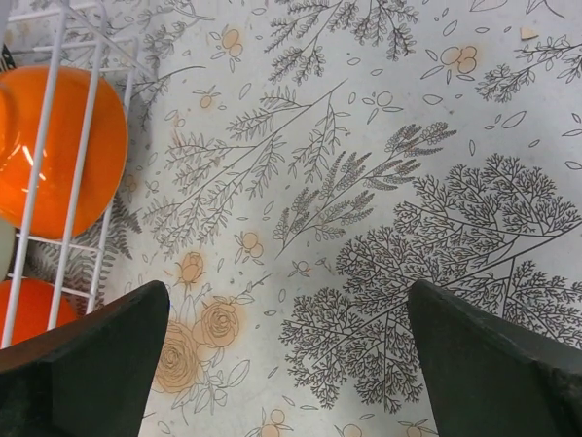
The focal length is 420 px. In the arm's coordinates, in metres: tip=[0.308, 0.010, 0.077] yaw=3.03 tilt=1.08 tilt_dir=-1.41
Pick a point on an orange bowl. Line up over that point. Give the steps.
Orange bowl: pixel (50, 148)
Where the gripper would land: (354, 291)
Error right in the image ≈ -0.147 m
Error up in the image ≈ 0.078 m
Image right, in the arm's axes = (cos(yaw), sin(yaw)) = (cos(3.03), sin(3.03)) = (-0.994, 0.111)
Image up, in the arm's axes = (-sin(yaw), cos(yaw)) = (-0.111, -0.994)
Move = error right · image right + error up · image up = -0.147 · (-0.994, 0.111) + 0.078 · (-0.111, -0.994) = (0.137, -0.094) m
Goal = tip + move = (0.308, 0.010) + (0.137, -0.094) = (0.445, -0.084) m
Length of the move = √(0.137² + (-0.094)²) = 0.166 m
Lined up already (within 0.02 m)? 0.166 ≥ 0.02, so no
